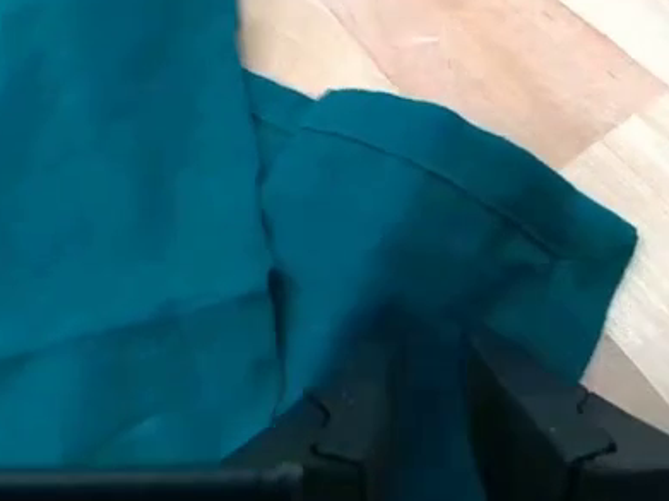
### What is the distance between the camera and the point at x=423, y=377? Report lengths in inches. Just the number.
4.5

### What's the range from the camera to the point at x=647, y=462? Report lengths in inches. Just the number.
2.1

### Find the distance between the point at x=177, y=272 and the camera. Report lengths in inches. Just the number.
5.8

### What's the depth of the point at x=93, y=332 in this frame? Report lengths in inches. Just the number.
5.8

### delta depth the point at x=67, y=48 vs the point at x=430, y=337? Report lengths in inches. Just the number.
2.6

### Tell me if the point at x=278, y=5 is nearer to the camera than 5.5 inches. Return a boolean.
False

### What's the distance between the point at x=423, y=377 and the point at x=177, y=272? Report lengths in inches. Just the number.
2.8

